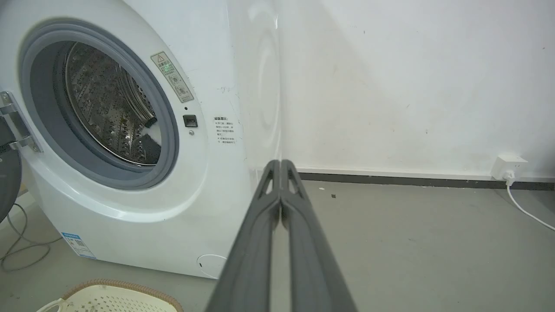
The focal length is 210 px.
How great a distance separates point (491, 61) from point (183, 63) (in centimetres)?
94.3

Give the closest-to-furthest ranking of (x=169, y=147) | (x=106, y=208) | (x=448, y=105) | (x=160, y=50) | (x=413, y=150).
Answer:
(x=160, y=50) → (x=169, y=147) → (x=106, y=208) → (x=448, y=105) → (x=413, y=150)

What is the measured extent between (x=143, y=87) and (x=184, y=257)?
0.430 m

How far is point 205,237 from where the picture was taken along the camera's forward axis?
1.617 feet

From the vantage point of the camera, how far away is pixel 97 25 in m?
0.317

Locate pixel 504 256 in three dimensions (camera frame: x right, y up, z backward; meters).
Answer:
(0.717, -0.321, -0.619)

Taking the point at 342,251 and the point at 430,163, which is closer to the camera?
the point at 342,251

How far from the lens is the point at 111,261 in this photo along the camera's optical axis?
0.641 metres

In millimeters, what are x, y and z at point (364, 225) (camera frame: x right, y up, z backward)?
(318, -259, -761)

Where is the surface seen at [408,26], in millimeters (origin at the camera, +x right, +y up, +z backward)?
(426, 408, -663)

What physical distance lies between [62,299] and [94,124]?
41.3cm

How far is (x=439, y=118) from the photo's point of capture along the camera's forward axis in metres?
0.783

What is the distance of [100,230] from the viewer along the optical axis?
1.830ft

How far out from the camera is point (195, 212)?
45.5 centimetres

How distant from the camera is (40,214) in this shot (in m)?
0.871

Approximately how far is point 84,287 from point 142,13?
1.874 feet

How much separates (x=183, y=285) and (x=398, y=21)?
3.385ft

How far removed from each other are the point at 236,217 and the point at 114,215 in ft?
1.068

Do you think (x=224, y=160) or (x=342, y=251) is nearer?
(x=224, y=160)

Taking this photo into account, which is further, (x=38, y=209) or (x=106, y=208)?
(x=38, y=209)

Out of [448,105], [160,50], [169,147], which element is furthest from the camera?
[448,105]

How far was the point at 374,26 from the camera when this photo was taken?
676 millimetres

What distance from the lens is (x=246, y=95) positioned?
353 millimetres
